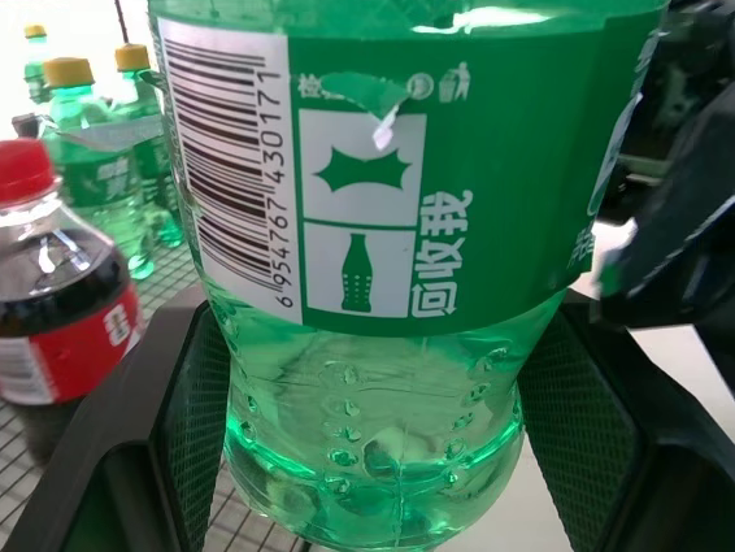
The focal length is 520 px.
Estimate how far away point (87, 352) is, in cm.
20.0
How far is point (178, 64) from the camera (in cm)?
5.6
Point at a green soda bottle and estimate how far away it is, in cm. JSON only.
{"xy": [135, 104], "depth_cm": 36.8}
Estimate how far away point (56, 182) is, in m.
0.198
